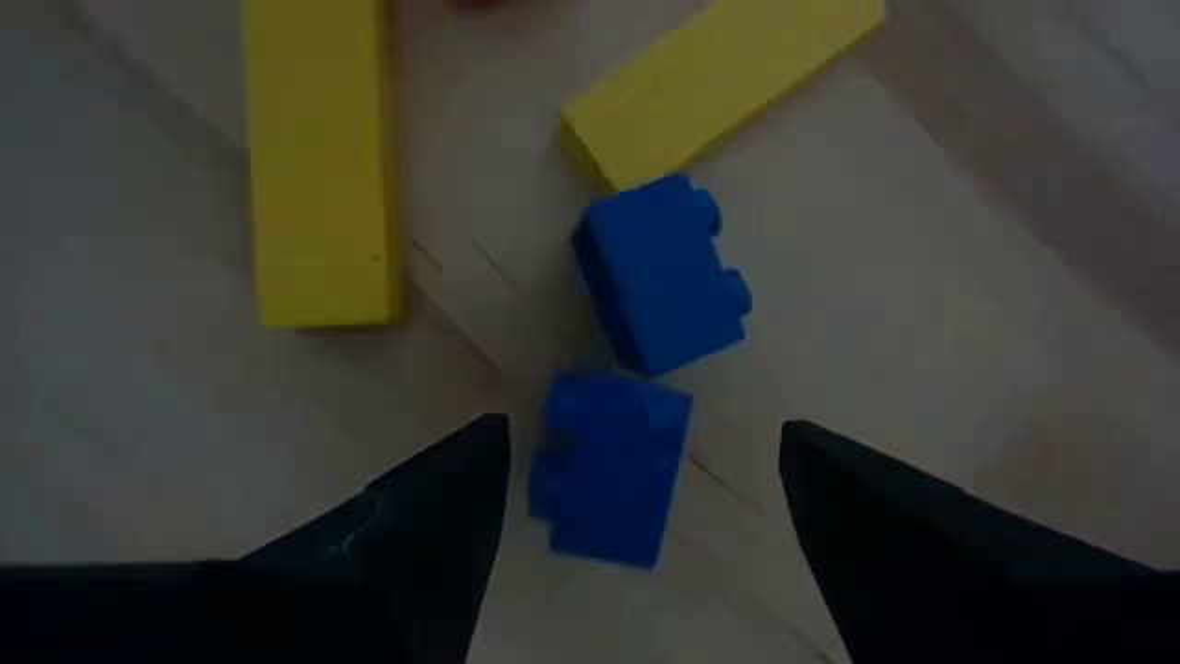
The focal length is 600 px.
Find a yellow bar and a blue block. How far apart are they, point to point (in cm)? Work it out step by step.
Yellow bar: at (318, 56), depth ≈ 11.3 cm
Blue block: at (673, 303), depth ≈ 10.5 cm
Difference in the image plane ≈ 8.2 cm
Depth difference = 11.3 - 10.5 = 0.8 cm
Distance = sqrt(difference in the image plane^2 + depth difference^2) = sqrt(8.2^2 + 0.8^2) = 8.2 cm
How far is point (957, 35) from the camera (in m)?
0.15
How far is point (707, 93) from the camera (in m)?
0.12
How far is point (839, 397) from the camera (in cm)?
14.3
